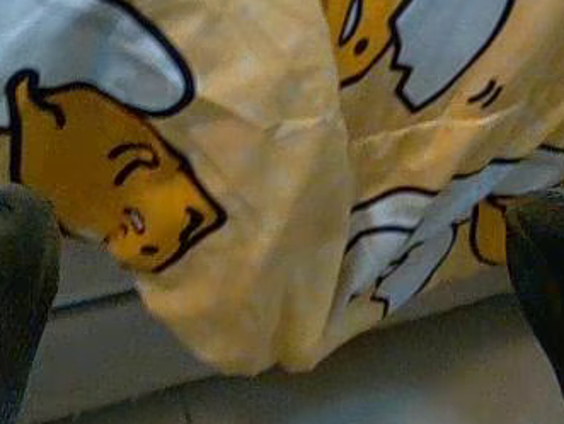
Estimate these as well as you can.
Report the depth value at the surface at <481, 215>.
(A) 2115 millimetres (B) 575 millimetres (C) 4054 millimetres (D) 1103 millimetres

B

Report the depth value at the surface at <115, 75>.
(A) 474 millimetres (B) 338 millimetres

B

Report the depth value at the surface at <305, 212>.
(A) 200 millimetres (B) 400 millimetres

B

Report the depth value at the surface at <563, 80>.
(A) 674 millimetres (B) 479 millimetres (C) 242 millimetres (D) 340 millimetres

B

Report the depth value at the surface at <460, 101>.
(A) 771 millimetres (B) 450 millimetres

B

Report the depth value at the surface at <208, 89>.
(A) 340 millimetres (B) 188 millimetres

A

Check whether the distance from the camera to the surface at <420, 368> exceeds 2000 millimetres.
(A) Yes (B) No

B

